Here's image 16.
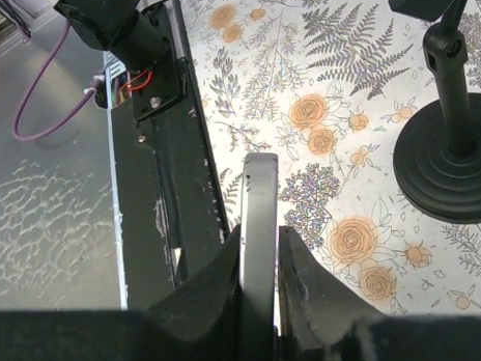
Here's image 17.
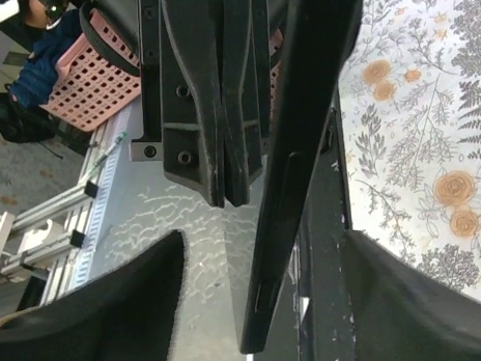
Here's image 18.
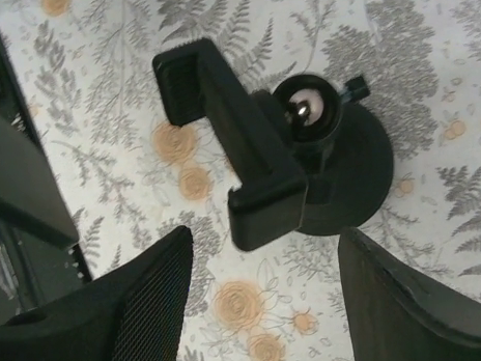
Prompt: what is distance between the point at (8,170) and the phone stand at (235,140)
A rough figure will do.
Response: roughly 102 millimeters

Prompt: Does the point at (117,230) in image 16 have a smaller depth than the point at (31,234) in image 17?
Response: yes

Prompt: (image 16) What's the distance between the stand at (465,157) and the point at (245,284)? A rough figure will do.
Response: roughly 303 millimeters

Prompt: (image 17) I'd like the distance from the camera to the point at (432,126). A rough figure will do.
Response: roughly 495 millimeters

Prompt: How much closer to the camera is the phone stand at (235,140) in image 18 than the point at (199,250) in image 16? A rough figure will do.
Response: 295 millimeters

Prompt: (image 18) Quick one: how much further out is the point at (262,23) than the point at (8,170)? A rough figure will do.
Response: roughly 187 millimeters

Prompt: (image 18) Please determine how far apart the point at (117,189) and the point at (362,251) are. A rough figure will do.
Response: roughly 312 millimeters

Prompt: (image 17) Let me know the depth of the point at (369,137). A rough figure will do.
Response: roughly 543 millimeters

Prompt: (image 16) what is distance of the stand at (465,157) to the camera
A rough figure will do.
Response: roughly 338 millimeters

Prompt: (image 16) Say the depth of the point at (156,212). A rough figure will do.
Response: roughly 493 millimeters

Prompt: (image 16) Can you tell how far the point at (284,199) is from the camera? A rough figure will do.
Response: roughly 427 millimeters

